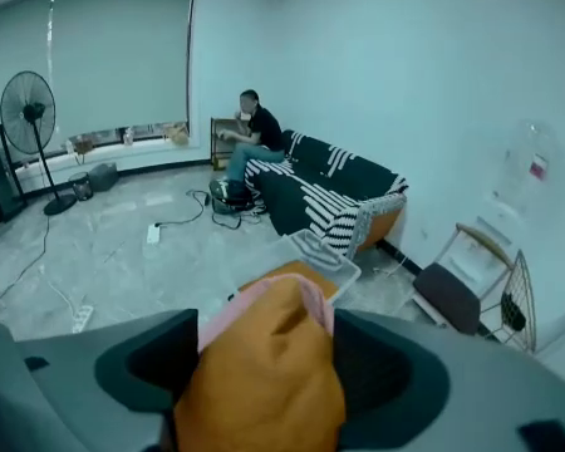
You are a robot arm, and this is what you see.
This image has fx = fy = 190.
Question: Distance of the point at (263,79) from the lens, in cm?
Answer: It's 215.9 cm away.

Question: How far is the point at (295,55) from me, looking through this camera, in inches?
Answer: About 65.2 in.

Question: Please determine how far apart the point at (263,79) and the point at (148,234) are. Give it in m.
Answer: approx 2.403 m

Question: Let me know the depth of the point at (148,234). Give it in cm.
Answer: Roughly 124.0 cm from the viewpoint.

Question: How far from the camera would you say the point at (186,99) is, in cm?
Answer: Depth: 197.5 cm.

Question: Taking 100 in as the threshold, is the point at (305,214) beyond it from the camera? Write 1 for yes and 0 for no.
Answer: 0

